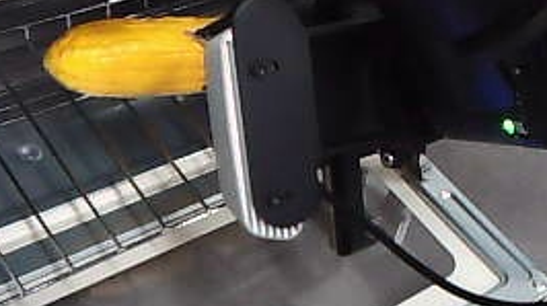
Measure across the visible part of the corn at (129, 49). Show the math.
True span ≈ 2.9 cm
Opposite edges: (128, 18), (131, 96)
Span in the image = √((131 − 128)² + (96 − 18)²) = 78 px
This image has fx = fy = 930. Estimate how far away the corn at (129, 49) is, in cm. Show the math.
Depth = focal length × true span / span in the image = 930 × 2.9 / 78 = 34.6 cm
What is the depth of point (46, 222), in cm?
45.4
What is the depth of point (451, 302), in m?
0.475
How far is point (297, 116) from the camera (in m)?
0.289
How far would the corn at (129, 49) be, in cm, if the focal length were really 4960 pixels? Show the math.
Depth = focal length × true span / span in the image = 4960 × 2.9 / 78 = 184.4 cm
